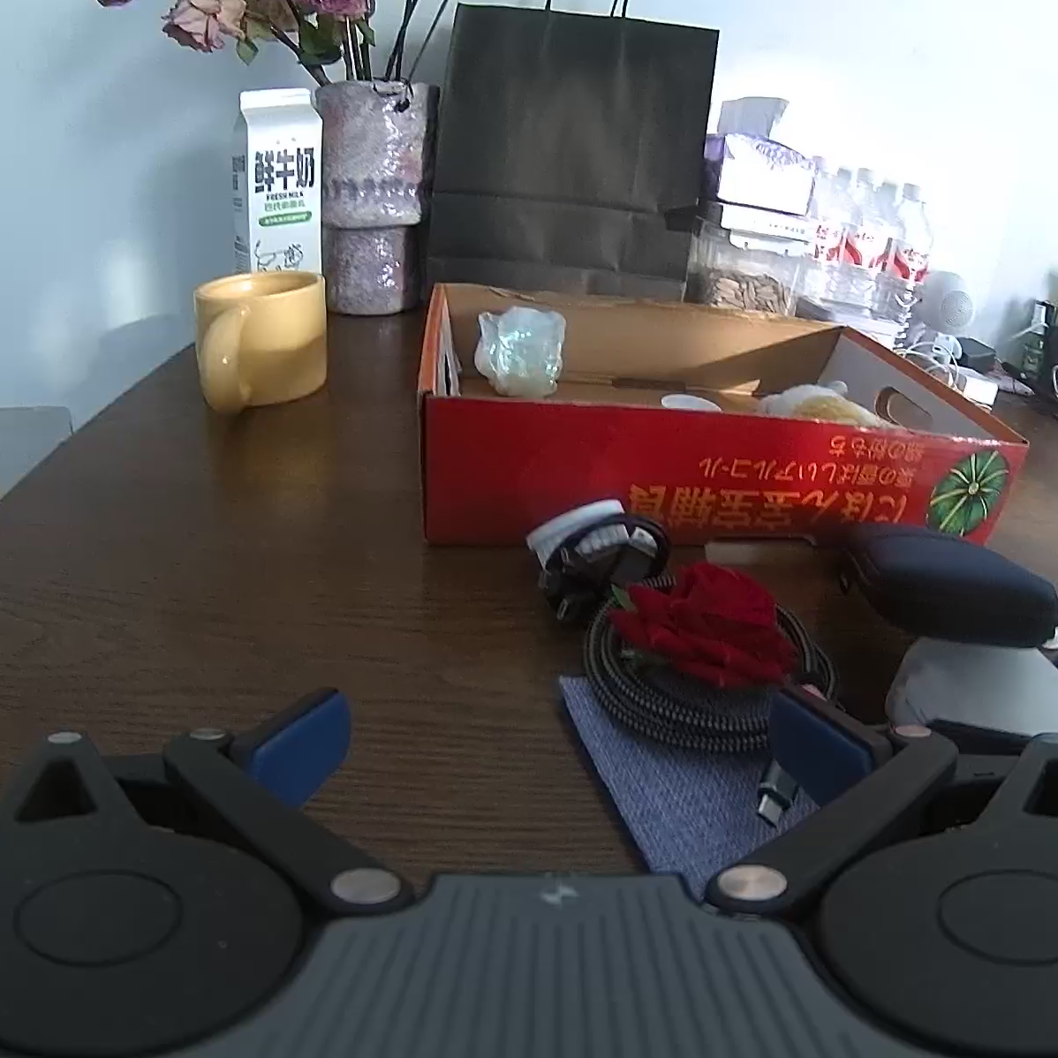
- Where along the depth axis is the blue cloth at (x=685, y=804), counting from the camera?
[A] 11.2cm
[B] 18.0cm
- [B] 18.0cm
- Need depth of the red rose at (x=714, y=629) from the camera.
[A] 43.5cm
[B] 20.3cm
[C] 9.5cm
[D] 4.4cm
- [B] 20.3cm
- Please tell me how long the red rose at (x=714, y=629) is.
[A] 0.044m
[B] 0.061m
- [B] 0.061m
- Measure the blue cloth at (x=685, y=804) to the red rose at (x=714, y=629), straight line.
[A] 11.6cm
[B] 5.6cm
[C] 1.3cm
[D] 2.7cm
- [B] 5.6cm
